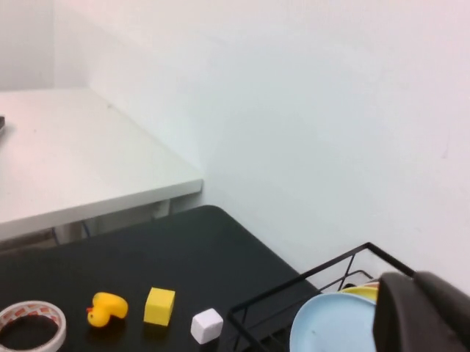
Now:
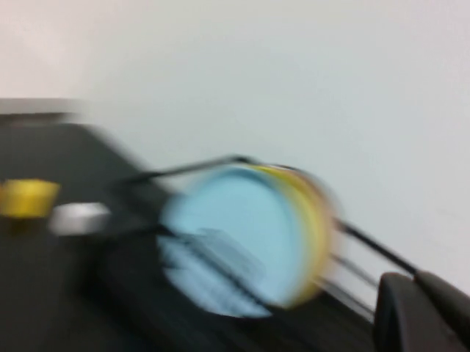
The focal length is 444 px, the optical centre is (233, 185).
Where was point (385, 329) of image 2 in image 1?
on the gripper
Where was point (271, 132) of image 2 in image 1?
[387, 219]
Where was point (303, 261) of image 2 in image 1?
out of view
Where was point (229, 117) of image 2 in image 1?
[340, 202]
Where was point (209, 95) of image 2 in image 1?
[317, 179]
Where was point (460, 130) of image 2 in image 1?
out of view
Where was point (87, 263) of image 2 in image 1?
out of view
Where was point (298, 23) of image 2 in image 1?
[406, 104]
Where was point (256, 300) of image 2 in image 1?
out of view
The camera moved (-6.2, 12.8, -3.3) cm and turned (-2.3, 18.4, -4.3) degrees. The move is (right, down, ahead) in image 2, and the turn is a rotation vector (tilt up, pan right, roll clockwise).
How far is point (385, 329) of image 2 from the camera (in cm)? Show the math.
Match in image 1: it moves with the camera, so can't triangulate
Depth by eye ≈ 10.9 cm
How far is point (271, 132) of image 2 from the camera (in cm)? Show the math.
Match in image 1: (387, 219)
Lens distortion: small
Without the rotation = (387, 219) rotated by (2.3, -18.4, 4.3) degrees = (236, 205)
Parallax in y = 205 - 132 = 73 px
Pixels from centre = 205 - 185 = 20 px
Depth = (focal length · move down - pixels from centre · move ahead) / parallax = (444 · 12.8 - 20 · (-3.3)) / 73 = (5683.2 - (-66)) / 73 = 5749.2 / 73 = 78.8 cm
